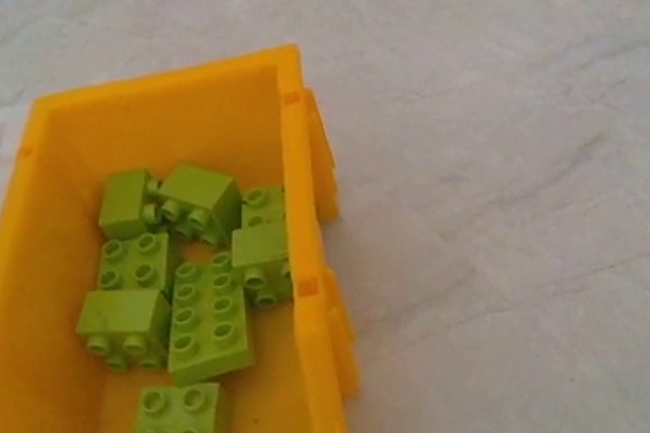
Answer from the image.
**Please state which is smaller in reality, the orange-yellow bin seen at 240,118 or the green brick seen at 208,346.**
The green brick.

**Given the location of the orange-yellow bin seen at 240,118, what camera-frame translation (left/right, up/down, forward/back) would bring the green brick seen at 208,346 to it?**
6 millimetres right, 93 millimetres up and 40 millimetres forward.

**To get to the green lego seen at 185,419, what vertical direction in the photo does the orange-yellow bin seen at 240,118 need to move in?**
Down.

**Would moving the green lego seen at 185,419 left or right bring it to the horizontal centre of the image?**
Right.

